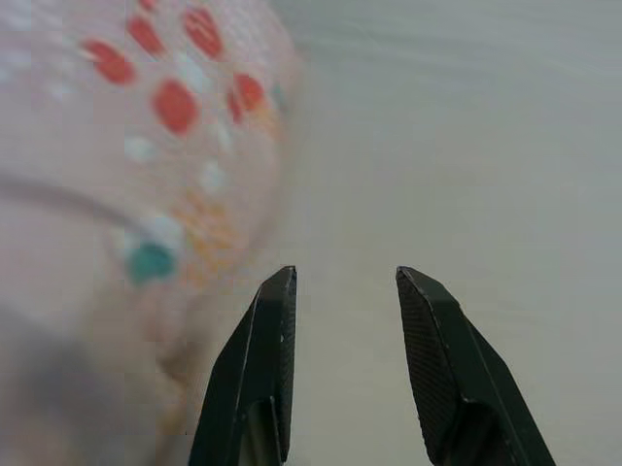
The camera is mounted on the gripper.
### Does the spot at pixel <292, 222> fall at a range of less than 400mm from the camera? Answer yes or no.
Yes

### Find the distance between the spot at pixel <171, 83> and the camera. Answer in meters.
0.246m

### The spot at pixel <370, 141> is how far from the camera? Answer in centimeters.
35.0cm

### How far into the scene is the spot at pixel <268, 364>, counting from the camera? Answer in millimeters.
73mm

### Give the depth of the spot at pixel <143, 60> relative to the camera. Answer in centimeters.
24.0cm

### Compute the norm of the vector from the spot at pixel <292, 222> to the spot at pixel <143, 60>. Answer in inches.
5.4in

